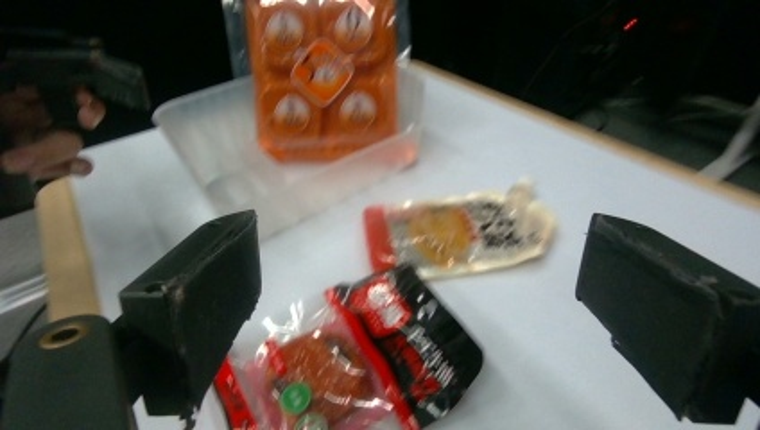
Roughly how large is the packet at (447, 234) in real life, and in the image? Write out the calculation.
Actual size ≈ 16.1 cm
Edge pixels: (367, 248), (555, 217)
Size in pixels = √((555 - 367)² + (248 - 217)²) = 191 px
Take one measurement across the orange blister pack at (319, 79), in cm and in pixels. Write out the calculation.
Actual size ≈ 14.3 cm
Edge pixels: (254, 81), (394, 78)
Size in pixels = √((394 - 254)² + (81 - 78)²) = 140 px
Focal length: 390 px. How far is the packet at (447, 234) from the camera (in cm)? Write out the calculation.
Distance = focal length · actual size / size in pixels = 390 · 16.1 / 191 = 32.9 cm
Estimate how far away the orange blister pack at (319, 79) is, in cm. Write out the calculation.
Distance = focal length · actual size / size in pixels = 390 · 14.3 / 140 = 39.8 cm
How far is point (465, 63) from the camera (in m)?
1.64
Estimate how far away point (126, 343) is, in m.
0.06
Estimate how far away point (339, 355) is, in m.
0.24
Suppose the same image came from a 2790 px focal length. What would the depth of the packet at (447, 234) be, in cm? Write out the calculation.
Distance = focal length · actual size / size in pixels = 2790 · 16.1 / 191 = 235.2 cm
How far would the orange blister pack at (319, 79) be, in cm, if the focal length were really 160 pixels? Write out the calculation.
Distance = focal length · actual size / size in pixels = 160 · 14.3 / 140 = 16.3 cm
